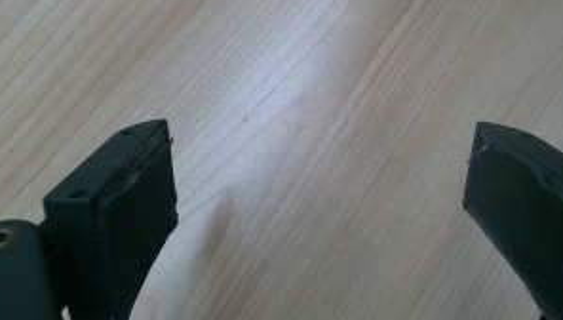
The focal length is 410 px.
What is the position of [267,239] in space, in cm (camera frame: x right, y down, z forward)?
(-0.4, 2.5, 13.2)

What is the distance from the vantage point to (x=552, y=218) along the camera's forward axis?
0.07 m

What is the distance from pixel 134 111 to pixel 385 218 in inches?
3.65

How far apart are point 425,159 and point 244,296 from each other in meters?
0.07

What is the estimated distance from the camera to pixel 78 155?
14.0 cm

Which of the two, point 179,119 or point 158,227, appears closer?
point 158,227

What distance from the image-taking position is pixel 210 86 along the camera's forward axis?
5.79 inches

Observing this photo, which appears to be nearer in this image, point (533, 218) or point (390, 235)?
point (533, 218)

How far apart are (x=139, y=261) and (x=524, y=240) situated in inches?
3.13

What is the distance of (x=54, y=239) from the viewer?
73mm

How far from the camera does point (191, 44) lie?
152 mm

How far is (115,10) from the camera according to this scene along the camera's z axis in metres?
0.16

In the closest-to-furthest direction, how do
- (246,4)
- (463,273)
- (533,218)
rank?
(533,218), (463,273), (246,4)

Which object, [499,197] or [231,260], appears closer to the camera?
[499,197]

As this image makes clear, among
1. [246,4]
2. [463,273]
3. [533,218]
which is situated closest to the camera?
[533,218]

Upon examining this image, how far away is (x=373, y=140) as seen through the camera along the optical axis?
0.461 ft

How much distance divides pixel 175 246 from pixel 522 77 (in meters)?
0.14

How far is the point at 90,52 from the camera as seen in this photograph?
151 millimetres

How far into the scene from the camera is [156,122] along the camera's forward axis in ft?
0.33

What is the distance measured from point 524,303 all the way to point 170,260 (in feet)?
0.36

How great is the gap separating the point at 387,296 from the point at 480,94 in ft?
0.26

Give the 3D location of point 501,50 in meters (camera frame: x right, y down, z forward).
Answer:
(0.082, -0.041, 0.150)

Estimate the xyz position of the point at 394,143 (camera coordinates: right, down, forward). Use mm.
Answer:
(39, -6, 140)
